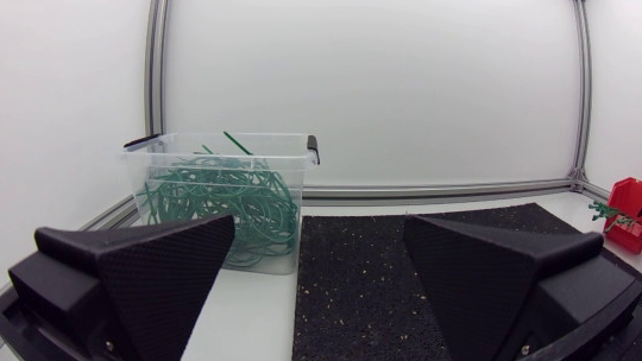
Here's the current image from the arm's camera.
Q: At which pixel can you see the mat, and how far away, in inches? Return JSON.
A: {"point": [353, 277], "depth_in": 13.7}
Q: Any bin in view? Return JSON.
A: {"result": true}
